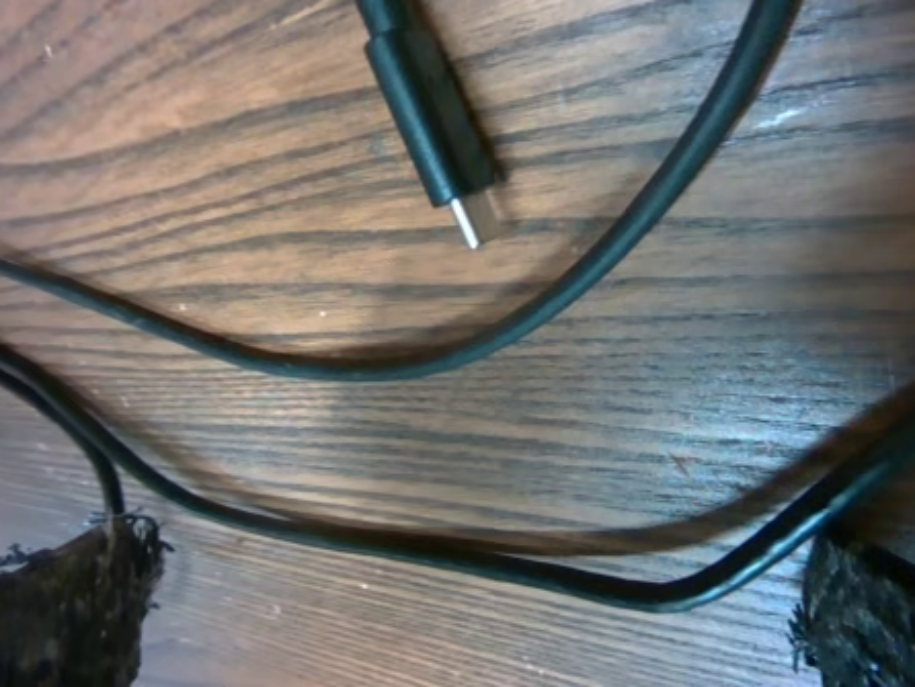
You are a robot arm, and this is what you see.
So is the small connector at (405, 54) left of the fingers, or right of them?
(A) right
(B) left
B
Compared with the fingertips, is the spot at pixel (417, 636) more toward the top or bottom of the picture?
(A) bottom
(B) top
A
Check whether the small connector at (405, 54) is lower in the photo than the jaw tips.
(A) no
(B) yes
A
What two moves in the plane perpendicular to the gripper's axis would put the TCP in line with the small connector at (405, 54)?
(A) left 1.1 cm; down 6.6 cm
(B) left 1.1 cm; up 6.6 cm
B
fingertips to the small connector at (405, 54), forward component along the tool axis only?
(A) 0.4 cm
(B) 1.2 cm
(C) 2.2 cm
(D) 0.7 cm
C
